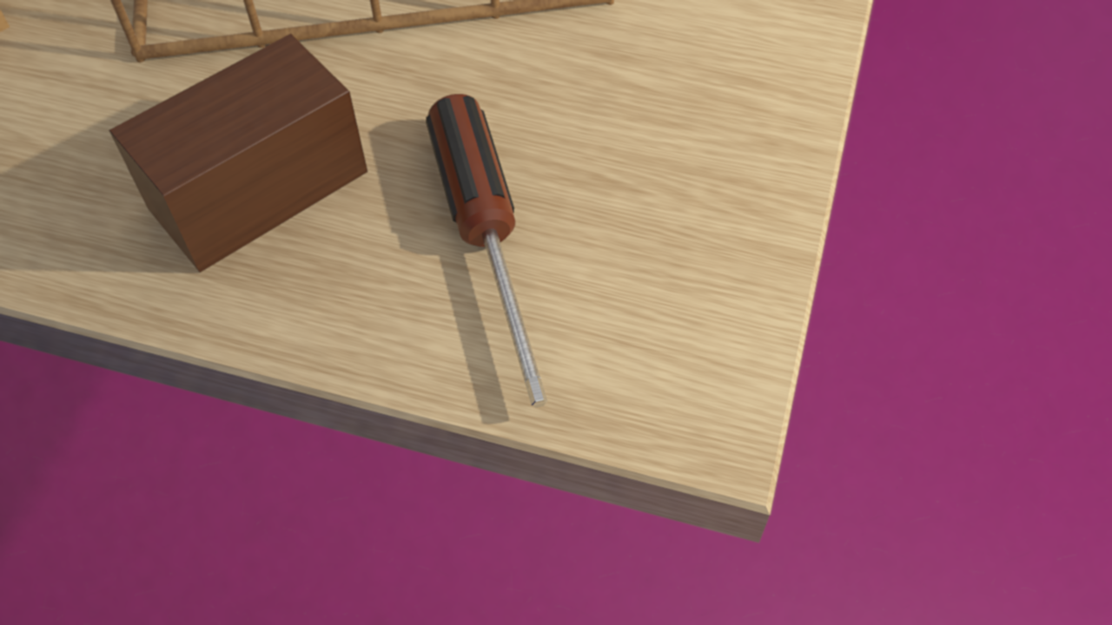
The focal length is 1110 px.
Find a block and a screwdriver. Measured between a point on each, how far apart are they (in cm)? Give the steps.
Block: at (243, 150), depth ≈ 41.9 cm
Screwdriver: at (481, 207), depth ≈ 43.5 cm
Gap in the image plane ≈ 9.1 cm
Depth gap = 43.5 − 41.9 = 1.6 cm
Total distance = √(gap in the image plane² + depth gap²) = √(9.1² + 1.6²) = 9.2 cm
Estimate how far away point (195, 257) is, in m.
0.440
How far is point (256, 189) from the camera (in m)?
0.438
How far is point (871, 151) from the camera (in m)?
1.497
